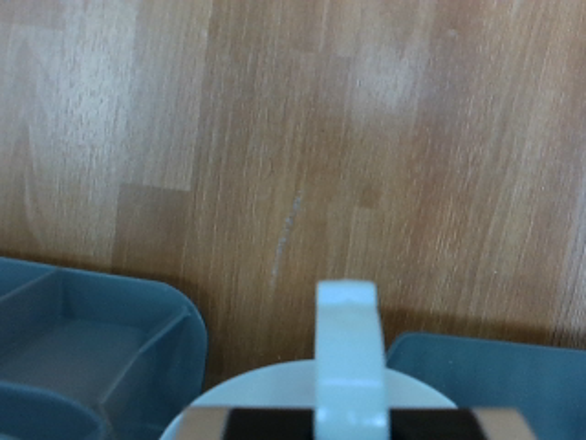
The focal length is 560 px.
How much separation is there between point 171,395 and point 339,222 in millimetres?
92

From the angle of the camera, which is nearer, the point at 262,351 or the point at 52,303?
the point at 52,303

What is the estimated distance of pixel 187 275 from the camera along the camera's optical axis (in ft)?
0.732

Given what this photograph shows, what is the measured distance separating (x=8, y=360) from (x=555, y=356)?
182mm

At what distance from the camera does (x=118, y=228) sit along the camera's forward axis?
0.725 ft

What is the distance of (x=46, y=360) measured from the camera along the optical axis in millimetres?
177

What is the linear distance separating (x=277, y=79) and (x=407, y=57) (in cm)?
4.9

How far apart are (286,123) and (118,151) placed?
0.215 ft

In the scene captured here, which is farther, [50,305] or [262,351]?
[262,351]

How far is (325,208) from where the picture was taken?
0.217 meters

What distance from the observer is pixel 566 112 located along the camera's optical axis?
0.210 metres

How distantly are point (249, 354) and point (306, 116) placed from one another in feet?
0.321

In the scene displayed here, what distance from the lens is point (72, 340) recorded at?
0.194 m

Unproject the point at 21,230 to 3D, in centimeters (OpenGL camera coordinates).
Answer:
(-11.1, -0.4, -22.2)

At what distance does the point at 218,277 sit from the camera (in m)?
0.223

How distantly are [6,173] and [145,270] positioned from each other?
0.065 metres

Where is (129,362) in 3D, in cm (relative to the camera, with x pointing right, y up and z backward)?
(-5.8, -4.7, -18.7)

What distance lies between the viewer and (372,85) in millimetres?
210

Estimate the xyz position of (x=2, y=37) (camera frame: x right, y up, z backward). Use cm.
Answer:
(-11.2, 6.8, -21.1)

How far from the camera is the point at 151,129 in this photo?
0.215 metres
